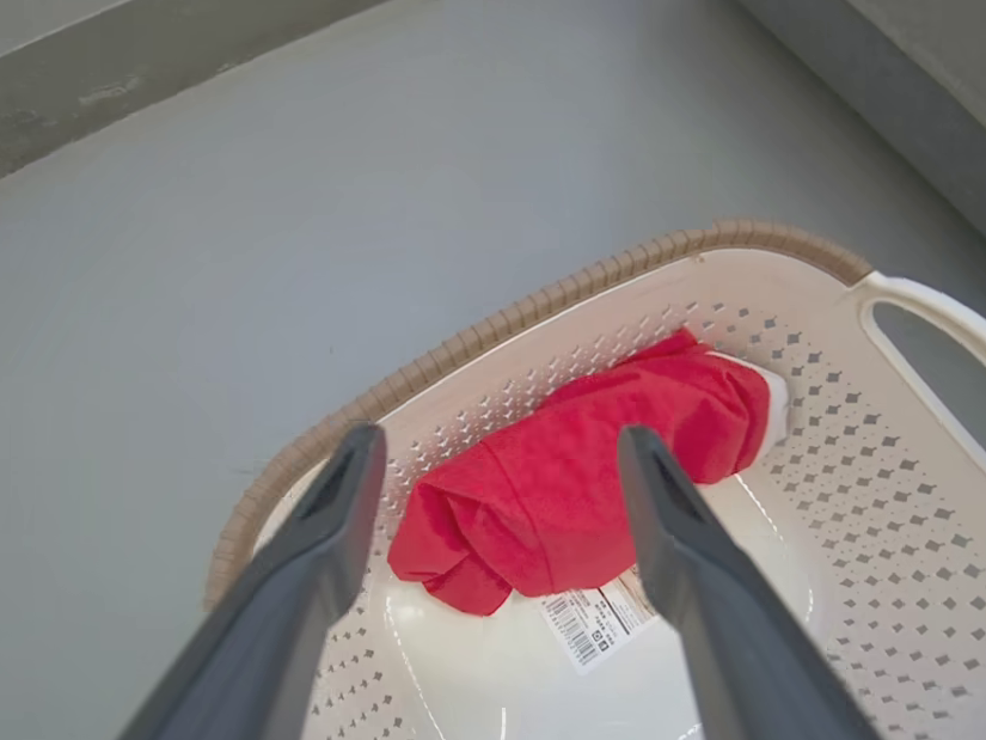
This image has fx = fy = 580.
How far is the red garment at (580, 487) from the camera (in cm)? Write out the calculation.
True size ≈ 20.0 cm
Edges: (424, 587), (762, 371)
Apparent size = sqrt((762 - 424)^2 + (587 - 371)^2) = 401 px
Distance = focal length * true size / apparent size = 580 * 20.0 / 401 = 28.9 cm
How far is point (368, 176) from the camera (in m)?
0.421
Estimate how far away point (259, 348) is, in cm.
37.7
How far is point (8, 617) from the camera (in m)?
0.322
